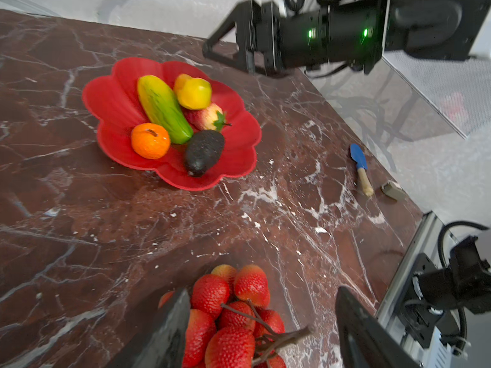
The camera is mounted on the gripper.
Prompt: Would you need to subtract from the bowl @ (114, 98)'s x-coordinate to reach the centre's x? Format: JSON
Response: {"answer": "no"}

Prompt: If the robot turns its camera a little to the right, does the bowl @ (114, 98) move toward the middle of the view? Format: JSON
Response: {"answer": "no"}

